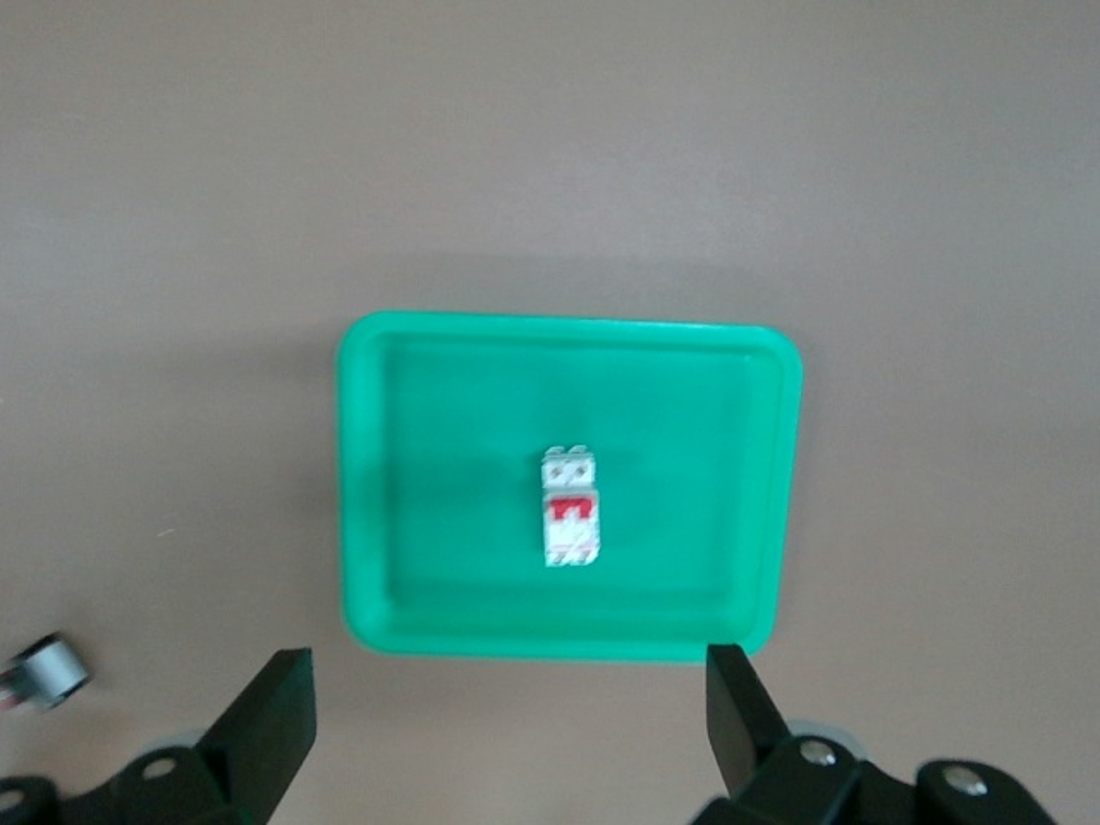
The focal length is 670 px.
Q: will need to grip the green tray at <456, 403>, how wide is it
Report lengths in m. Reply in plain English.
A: Side to side, the width of the green tray at <456, 403> is about 0.335 metres.
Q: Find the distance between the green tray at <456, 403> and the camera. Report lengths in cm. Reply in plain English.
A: Along the camera's viewing axis, the green tray at <456, 403> is 50.5 centimetres out.
